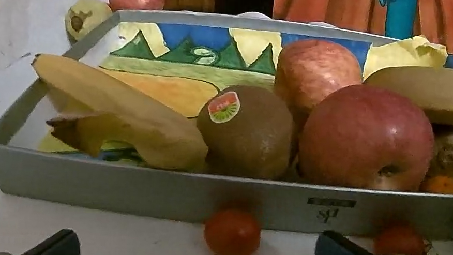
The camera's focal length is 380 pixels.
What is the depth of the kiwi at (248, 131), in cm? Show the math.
Physical span ≈ 5.2 cm
Edges: (197, 127), (293, 135)
Apparent span = √((293 − 197)² + (135 − 127)²) = 96 px
Depth = focal length × physical span / apparent span = 380 × 5.2 / 96 = 20.6 cm
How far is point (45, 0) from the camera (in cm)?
32.6
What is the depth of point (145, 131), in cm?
14.7
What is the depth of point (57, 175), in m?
0.19
